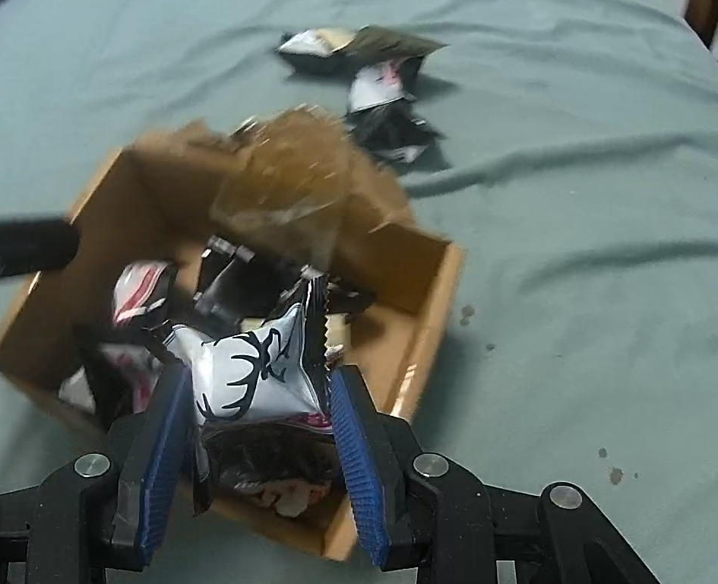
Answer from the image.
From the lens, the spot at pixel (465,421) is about 22.7 centimeters away.
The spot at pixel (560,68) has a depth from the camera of 35.8 centimeters.
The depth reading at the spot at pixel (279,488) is 18.2 centimeters.
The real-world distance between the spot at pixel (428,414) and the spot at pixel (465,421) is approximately 2.0 centimeters.
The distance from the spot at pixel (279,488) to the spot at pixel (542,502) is 13.4 centimeters.
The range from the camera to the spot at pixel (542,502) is 7.4 centimeters.
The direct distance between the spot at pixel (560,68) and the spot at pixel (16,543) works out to 45.4 centimeters.
